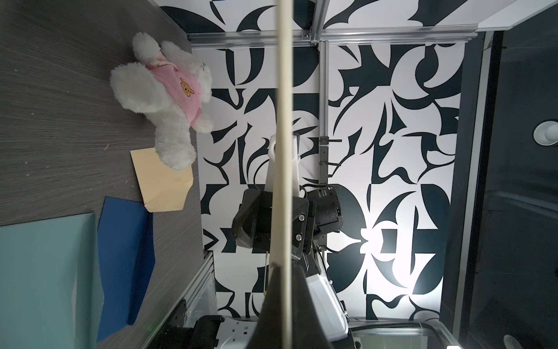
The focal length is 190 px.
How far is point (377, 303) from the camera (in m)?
0.791
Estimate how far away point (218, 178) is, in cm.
76.2
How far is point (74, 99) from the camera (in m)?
0.295
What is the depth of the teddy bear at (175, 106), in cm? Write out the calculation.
Real size ≈ 23.2 cm
Edges: (115, 68), (211, 130)
Apparent size = sqrt((211 - 115)^2 + (130 - 68)^2) = 114 px
Distance from the camera = focal length * real size / apparent size = 190 * 23.2 / 114 = 38.7 cm
